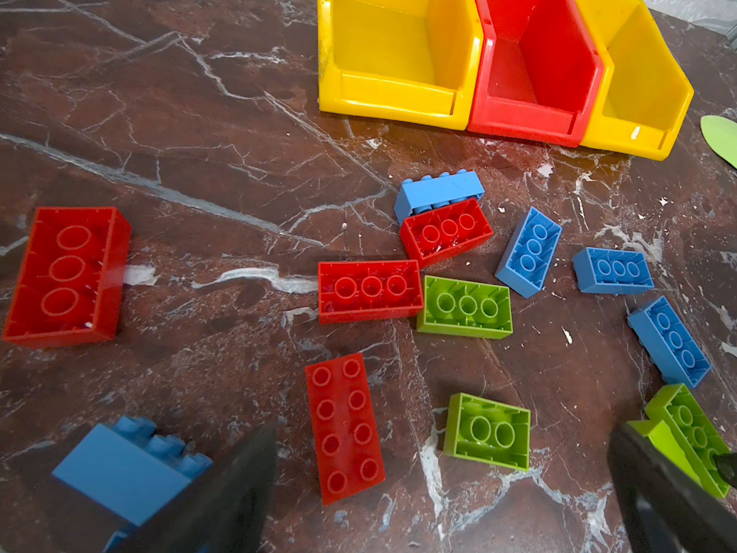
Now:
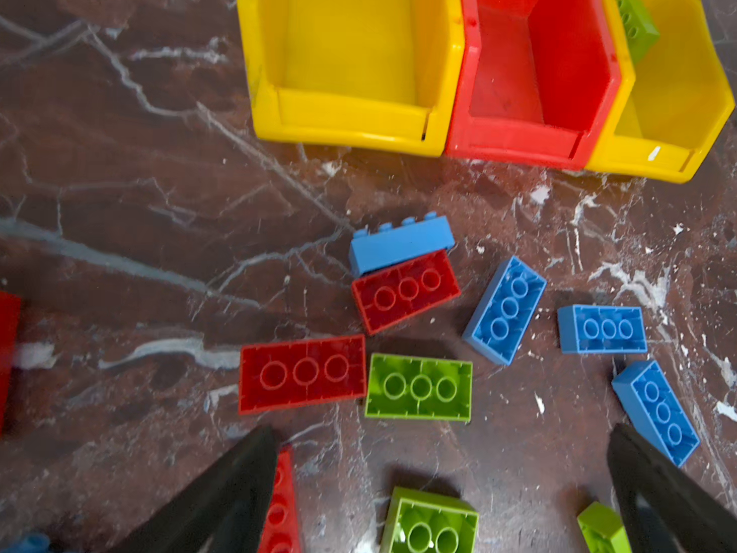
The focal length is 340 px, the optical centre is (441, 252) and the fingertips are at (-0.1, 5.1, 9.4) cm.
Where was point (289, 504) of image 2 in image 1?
[366, 394]
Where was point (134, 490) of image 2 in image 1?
[224, 390]
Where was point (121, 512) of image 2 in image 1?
[214, 408]
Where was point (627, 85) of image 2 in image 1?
[609, 73]
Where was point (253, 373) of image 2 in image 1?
[329, 285]
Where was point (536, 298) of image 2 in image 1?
[555, 242]
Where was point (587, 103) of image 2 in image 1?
[577, 90]
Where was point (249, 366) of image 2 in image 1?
[325, 279]
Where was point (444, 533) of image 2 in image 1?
[501, 426]
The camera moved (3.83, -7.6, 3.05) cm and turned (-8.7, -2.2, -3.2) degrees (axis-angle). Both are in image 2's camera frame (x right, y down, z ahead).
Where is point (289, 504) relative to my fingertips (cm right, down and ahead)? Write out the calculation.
In image 1: (366, 394)
Lens distortion: small
Corrected for the turn = (366, 394) rotated by (8.7, 2.2, 3.2) degrees = (377, 332)
Disparity in y = 332 - 504 = -172 px
Pixels from centre = 332 - 252 = 80 px
Depth = (focal length · move down - pixels from centre · move ahead) / disparity = (340 · (-7.6) - 80 · 3.05) / (-172) = (-2584 - 244) / (-172) = -2828 / (-172) = 16.4 cm
Right of the camera ≈ -7.4 cm
Down from the camera ≈ 11.4 cm
Offset = (right, down, depth) - fingertips = (-7.4, 11.4, 16.4) - (-0.1, 5.1, 9.4) = (-7.3, 6.3, 7.0) cm
Between the fingers? no
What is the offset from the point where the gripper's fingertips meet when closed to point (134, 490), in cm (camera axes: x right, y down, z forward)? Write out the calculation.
In image 1: (224, 390)
Lens distortion: small
Corrected for the turn = (224, 390) rotated by (8.7, 2.2, 3.2) degrees = (246, 320)
Disparity in y = 320 - 490 = -170 px
Pixels from centre = 320 - 252 = 68 px
Depth = (focal length · move down - pixels from centre · move ahead) / disparity = (340 · (-7.6) - 68 · 3.05) / (-170) = (-2584 - 207.4) / (-170) = -2791.4 / (-170) = 16.4 cm
Right of the camera ≈ -14.9 cm
Down from the camera ≈ 10.8 cm
Offset = (right, down, depth) - fingertips = (-14.9, 10.8, 16.4) - (-0.1, 5.1, 9.4) = (-14.8, 5.7, 7.0) cm
Between the fingers? no
